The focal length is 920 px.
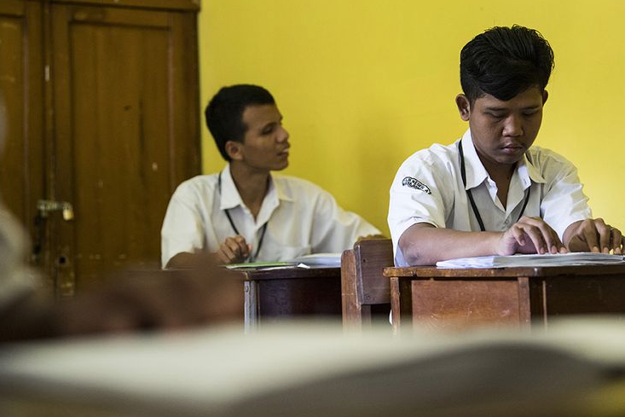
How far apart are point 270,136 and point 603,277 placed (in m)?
2.10

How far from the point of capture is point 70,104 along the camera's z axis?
4132 mm

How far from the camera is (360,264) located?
212cm

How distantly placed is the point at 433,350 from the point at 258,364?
0.16 feet

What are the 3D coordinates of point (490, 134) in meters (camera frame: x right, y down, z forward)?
(0.43, -0.18, 2.18)

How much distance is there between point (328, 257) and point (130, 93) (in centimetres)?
195

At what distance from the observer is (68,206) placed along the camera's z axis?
4.06 meters

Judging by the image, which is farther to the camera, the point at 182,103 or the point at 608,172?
the point at 182,103

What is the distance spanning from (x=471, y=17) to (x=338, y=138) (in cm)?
92

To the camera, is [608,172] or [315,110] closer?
[608,172]

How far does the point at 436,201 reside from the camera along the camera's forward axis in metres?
2.19

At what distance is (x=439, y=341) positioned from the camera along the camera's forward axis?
0.88 ft

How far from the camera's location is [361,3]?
3.43 meters

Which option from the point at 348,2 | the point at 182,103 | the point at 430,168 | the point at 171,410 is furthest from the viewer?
the point at 182,103

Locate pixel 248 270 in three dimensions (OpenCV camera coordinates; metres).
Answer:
(-0.18, 0.17, 2.52)

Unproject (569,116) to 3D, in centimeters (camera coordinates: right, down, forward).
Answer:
(72, -26, 258)

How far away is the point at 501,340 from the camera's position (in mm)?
255

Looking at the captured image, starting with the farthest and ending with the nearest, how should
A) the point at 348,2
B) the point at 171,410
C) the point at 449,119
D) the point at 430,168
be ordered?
the point at 348,2
the point at 449,119
the point at 430,168
the point at 171,410

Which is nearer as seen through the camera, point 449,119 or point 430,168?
point 430,168

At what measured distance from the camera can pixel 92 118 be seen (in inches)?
165

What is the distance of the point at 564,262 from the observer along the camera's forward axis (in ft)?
5.42

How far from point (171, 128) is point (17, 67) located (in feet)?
2.44

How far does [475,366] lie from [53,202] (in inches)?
157
